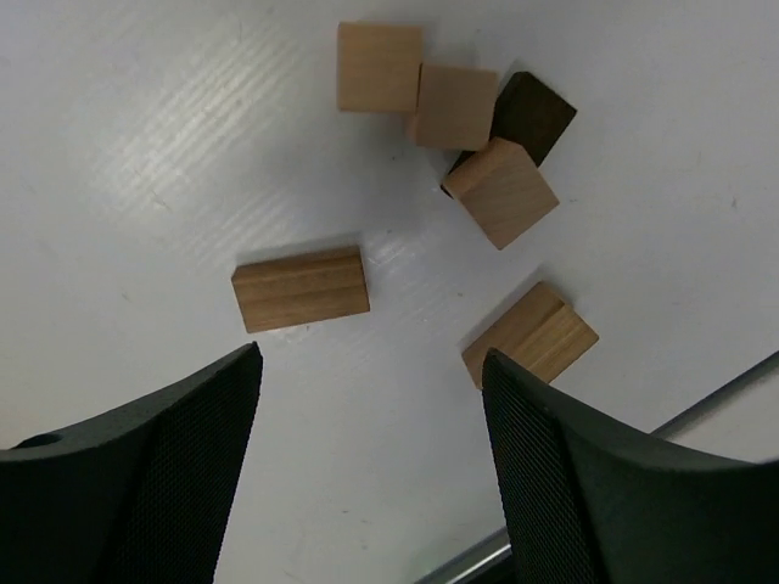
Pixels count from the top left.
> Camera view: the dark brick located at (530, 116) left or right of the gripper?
right
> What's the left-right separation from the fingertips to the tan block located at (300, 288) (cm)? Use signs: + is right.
-4
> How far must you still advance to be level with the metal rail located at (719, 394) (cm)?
6
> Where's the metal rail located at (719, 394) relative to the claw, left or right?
right
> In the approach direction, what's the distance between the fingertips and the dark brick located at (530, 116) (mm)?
102
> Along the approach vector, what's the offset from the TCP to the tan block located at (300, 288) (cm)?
6
